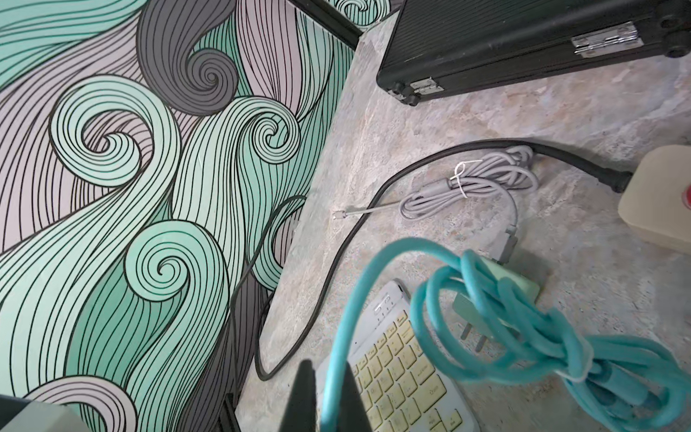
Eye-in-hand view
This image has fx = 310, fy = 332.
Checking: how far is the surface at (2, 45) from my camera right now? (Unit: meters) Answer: 0.38 meters
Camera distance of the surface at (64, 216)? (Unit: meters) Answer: 0.43 meters
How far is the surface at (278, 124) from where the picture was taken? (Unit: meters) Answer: 0.61 meters
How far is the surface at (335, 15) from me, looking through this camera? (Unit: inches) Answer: 25 inches
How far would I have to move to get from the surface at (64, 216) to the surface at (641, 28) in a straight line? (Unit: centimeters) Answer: 66 centimeters
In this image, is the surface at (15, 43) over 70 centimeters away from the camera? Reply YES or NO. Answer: NO
